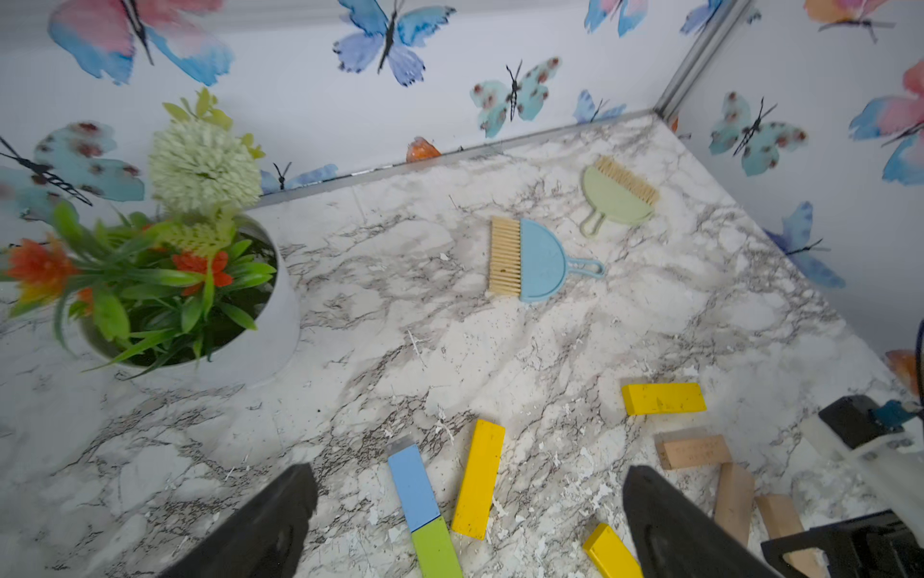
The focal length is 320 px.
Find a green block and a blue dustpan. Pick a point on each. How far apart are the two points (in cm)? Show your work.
Green block: at (438, 558), depth ≈ 26.9 cm
Blue dustpan: at (546, 263), depth ≈ 42.7 cm
Gap in the image plane ≈ 27.6 cm
Depth gap = 42.7 − 26.9 = 15.8 cm
Straight-line distance = √(gap in the image plane² + depth gap²) = √(27.6² + 15.8²) = 31.8 cm
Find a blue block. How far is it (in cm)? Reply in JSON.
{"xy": [412, 482], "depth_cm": 29.0}
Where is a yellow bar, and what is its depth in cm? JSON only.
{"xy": [473, 506], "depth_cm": 28.8}
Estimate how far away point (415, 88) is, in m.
0.42
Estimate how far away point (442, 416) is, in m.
0.33
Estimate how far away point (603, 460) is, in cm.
33.8
